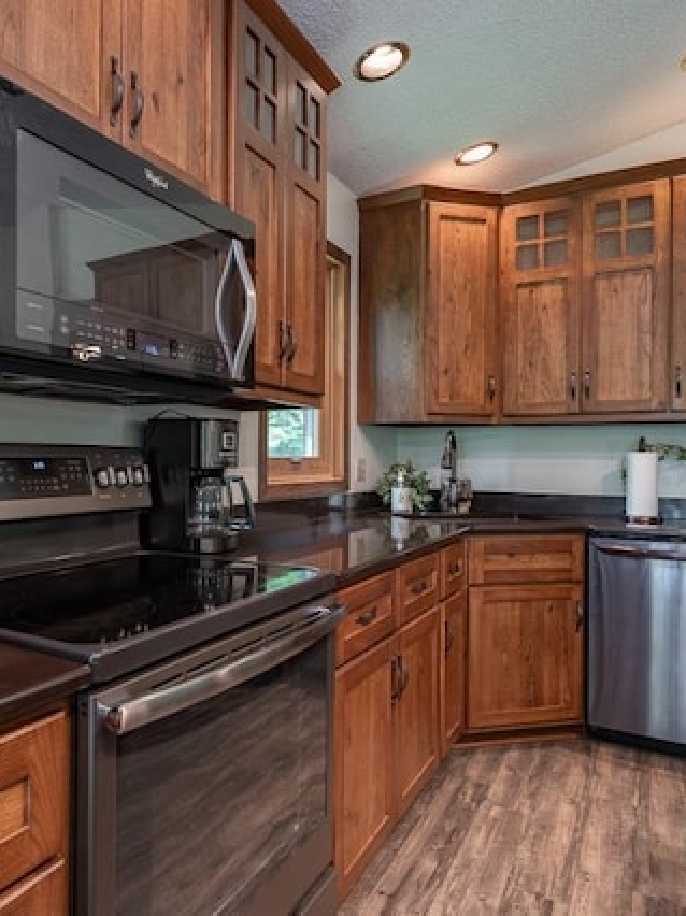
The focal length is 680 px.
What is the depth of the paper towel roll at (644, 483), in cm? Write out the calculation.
Edge pixels: (642, 450), (641, 524)
True size: about 32.5 cm
Apparent size = sqrt((642 - 641)^2 + (524 - 450)^2) = 74 px
Depth = focal length * true size / apparent size = 680 * 32.5 / 74 = 298.6 cm
